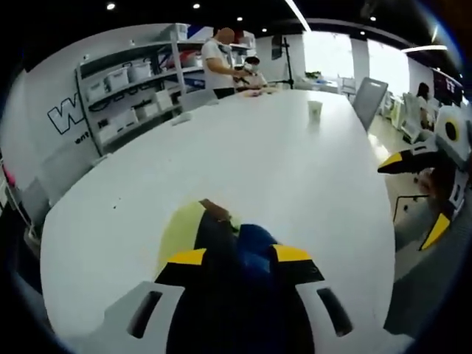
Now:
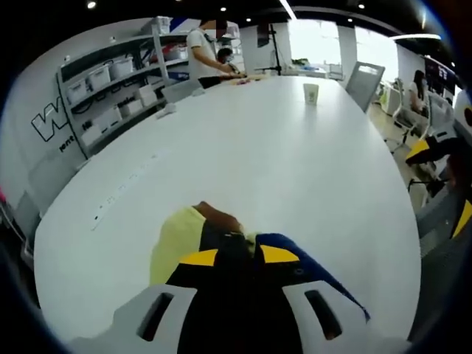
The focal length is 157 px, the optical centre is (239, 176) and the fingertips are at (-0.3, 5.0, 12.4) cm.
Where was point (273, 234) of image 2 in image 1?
[252, 225]
